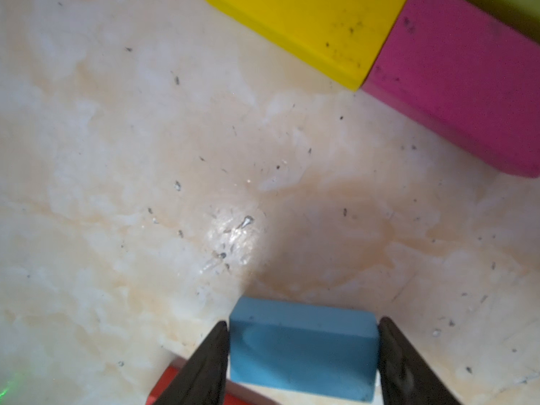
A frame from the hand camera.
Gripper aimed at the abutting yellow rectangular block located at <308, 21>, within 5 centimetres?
No.
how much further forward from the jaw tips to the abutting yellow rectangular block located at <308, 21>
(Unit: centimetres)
2.3 centimetres.
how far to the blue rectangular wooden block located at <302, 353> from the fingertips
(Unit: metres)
0.006 metres.
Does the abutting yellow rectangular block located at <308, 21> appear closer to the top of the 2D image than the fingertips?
Yes.
